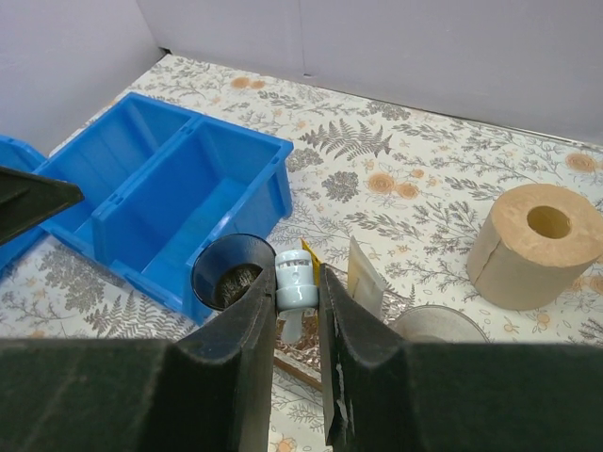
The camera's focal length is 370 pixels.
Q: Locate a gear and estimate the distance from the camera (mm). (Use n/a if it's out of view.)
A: n/a
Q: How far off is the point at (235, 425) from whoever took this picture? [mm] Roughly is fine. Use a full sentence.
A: From the look of it, the point at (235, 425) is 70mm from the camera.
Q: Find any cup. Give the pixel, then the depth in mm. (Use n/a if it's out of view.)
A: (231, 273), 394mm
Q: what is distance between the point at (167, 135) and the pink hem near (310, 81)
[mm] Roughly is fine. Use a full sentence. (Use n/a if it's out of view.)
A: n/a
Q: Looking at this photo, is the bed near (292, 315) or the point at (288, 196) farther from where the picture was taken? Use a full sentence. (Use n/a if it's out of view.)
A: n/a
